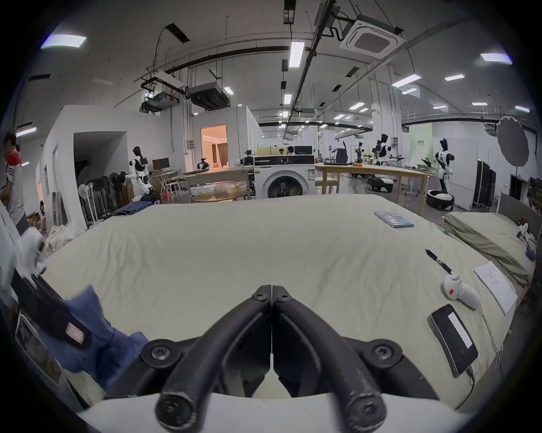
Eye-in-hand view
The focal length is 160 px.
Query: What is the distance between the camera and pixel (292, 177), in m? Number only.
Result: 1.523
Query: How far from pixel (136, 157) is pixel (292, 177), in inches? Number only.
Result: 147.3
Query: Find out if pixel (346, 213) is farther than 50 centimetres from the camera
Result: Yes
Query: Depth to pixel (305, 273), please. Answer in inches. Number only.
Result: 14.4
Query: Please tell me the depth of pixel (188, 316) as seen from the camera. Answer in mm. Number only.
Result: 253
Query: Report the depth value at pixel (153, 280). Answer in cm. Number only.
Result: 33.5
